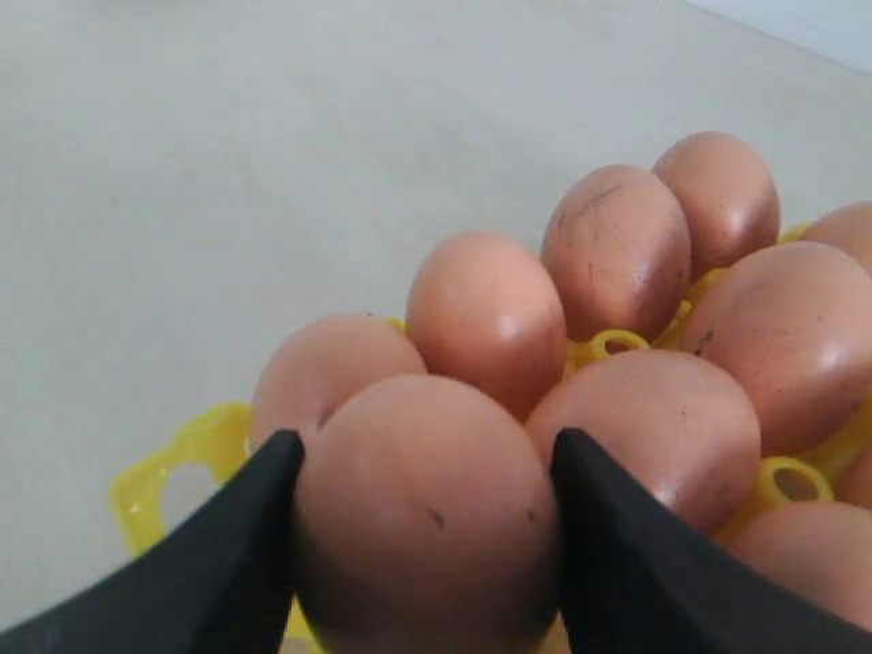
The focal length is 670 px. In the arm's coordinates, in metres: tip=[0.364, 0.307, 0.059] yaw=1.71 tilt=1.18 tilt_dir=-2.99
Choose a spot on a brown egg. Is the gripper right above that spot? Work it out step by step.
Brown egg: at (429, 545)
Spot straight below the gripper: (430, 476)
Offset right in the image ≈ 0.000 m
Offset up in the image ≈ -0.024 m
Image right, in the arm's axes = (cos(yaw), sin(yaw)) = (cos(1.71), sin(1.71)) = (-0.139, 0.990)
Image up, in the arm's axes = (-sin(yaw), cos(yaw)) = (-0.990, -0.139)
Move = offset right × image right + offset up × image up = 0.000 × (-0.139, 0.990) + (-0.024) × (-0.990, -0.139) = (0.024, 0.003) m
Goal = tip + move = (0.364, 0.307) + (0.024, 0.003) = (0.388, 0.310) m
Distance to move = √(0.024² + 0.003²) = 0.024 m
Lined up (within 0.02 m)? 0.024 ≥ 0.02, so no
